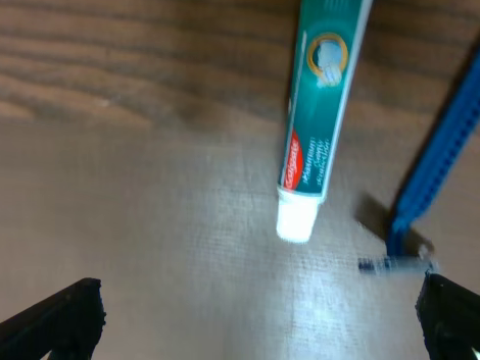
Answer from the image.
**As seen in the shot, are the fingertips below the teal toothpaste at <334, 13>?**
yes

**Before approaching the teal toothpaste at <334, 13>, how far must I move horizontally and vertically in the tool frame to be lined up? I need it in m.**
right by 0.029 metres, up by 0.073 metres

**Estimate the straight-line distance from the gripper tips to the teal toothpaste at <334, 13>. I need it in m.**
0.099 metres

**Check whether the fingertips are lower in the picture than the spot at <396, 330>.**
no

